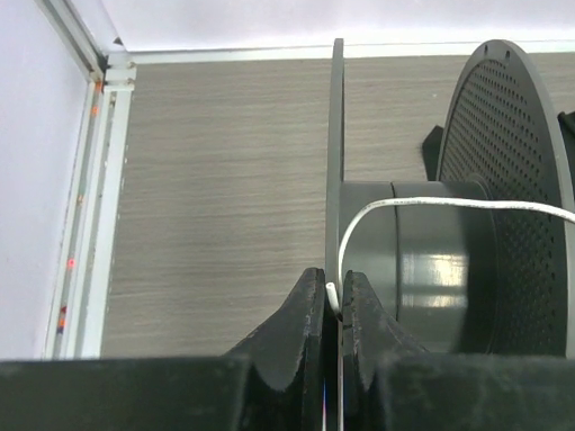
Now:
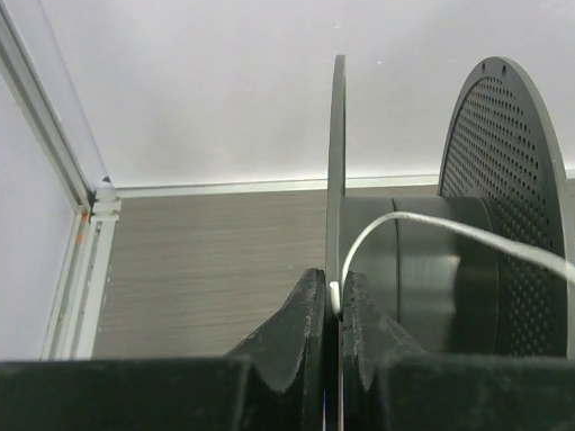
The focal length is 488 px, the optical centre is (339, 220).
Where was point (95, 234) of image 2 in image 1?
[109, 107]
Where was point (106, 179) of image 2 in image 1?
[117, 41]
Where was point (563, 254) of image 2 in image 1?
moved
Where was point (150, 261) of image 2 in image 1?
[171, 140]
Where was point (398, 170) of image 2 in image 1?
[465, 34]
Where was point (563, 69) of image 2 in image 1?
out of view
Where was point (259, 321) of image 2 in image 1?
[294, 213]
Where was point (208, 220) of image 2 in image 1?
[236, 92]
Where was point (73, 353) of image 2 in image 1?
[93, 242]
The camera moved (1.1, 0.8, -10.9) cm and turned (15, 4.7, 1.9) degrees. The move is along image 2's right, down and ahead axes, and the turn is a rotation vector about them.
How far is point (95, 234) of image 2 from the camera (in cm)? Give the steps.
Match in image 1: (109, 107)
Lens distortion: small
With the camera's turn undone = (109, 107) rotated by (-15, -4.7, -1.9) degrees = (63, 243)
Parallax in x = 63 − 95 = -32 px
Pixels from centre = 63 − 339 = -276 px
Depth = (focal length × move right − pixels from centre × move ahead) / parallax = (488 × 1.1 − (-276) × (-10.9)) / (-32) = (536.8 − 3008.4) / (-32) = -2471.6 / (-32) = 77.2 cm
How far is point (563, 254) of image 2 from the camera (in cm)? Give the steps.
Match in image 1: it moved, so can't triangulate
Depth by eye ≈ 13.3 cm
